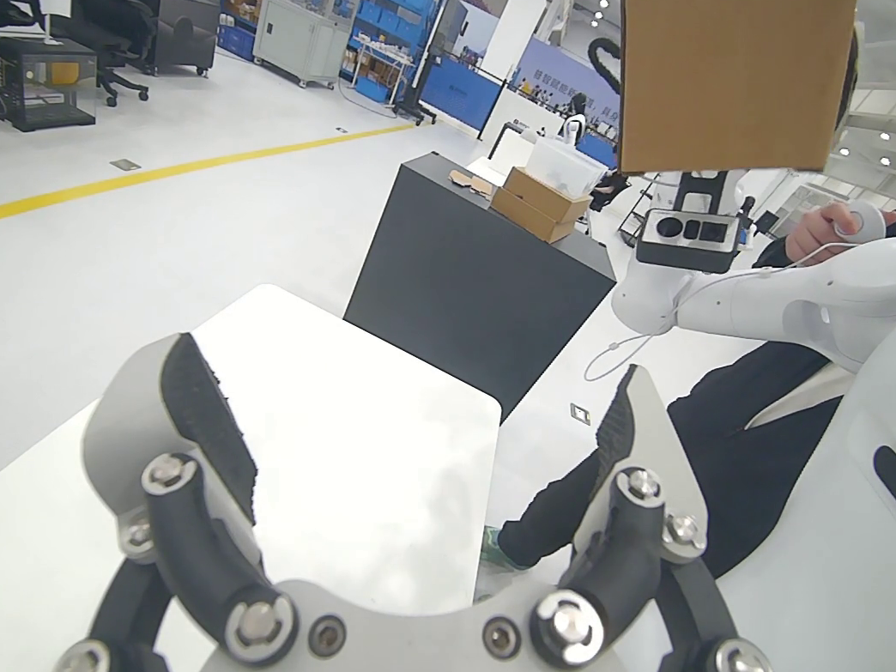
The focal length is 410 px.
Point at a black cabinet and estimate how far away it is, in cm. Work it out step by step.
Location: (475, 269)
Edges: (379, 221), (566, 344)
Apparent size = sqrt((566 - 379)**2 + (344 - 221)**2) = 224 px
Real size ~ 71.4 cm
Depth = focal length * real size / apparent size = 410 * 71.4 / 224 = 130.7 cm
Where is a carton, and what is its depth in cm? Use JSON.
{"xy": [742, 56], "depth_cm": 14.3}
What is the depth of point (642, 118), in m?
0.176
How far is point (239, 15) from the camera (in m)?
5.099
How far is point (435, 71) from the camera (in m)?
6.035
